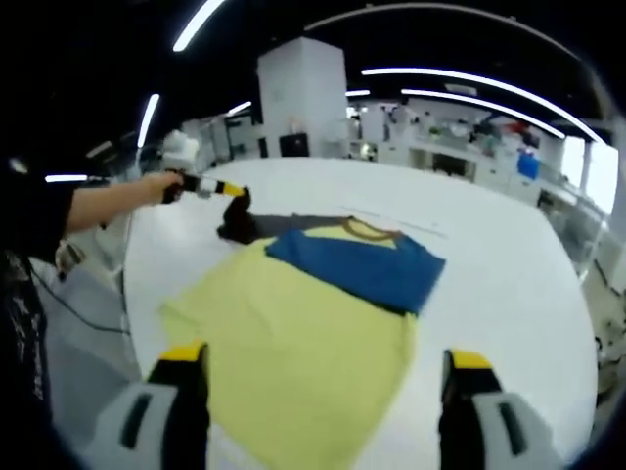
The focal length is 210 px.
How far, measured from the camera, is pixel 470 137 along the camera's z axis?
3821mm

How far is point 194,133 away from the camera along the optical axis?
420.8 centimetres

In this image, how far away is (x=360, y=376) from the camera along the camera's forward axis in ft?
0.603

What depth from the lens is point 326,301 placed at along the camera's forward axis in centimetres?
28.0

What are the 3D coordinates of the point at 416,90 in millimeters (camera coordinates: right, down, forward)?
(2901, -4893, 4303)

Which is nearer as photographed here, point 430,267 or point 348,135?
point 430,267

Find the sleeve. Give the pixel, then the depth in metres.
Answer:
[240, 226], 0.444 metres

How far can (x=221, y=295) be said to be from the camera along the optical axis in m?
0.300

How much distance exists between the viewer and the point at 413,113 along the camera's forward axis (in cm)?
349.5

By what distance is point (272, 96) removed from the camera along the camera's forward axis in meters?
2.419

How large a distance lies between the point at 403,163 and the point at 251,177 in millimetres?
1832

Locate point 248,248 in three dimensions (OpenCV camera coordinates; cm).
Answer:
(-14.7, -0.6, 40.4)

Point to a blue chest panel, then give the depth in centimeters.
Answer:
[357,259], 34.3 centimeters

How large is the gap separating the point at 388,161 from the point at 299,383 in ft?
8.102

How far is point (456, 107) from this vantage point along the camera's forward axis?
3.967m

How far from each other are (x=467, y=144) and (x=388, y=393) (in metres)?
4.112

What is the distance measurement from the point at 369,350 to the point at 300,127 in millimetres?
2980

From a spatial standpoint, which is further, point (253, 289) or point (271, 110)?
point (271, 110)

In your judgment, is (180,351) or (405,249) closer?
(180,351)
